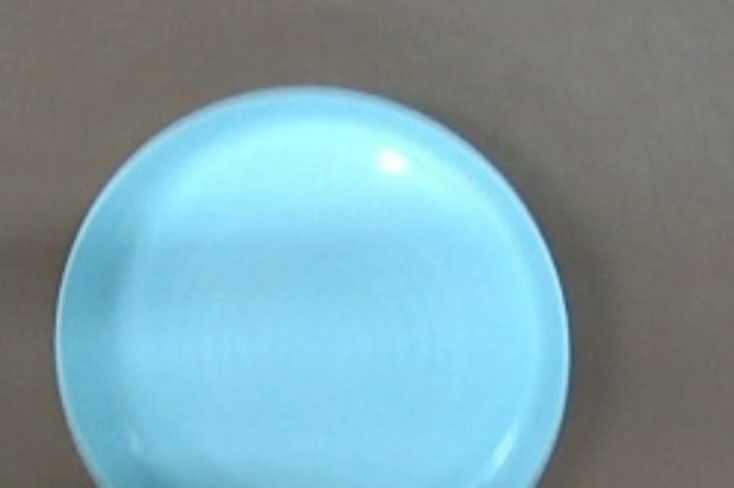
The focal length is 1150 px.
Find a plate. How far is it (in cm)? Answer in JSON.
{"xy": [318, 347], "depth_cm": 42.6}
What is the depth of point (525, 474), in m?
0.417
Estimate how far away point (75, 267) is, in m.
0.417
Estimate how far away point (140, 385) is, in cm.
43.6
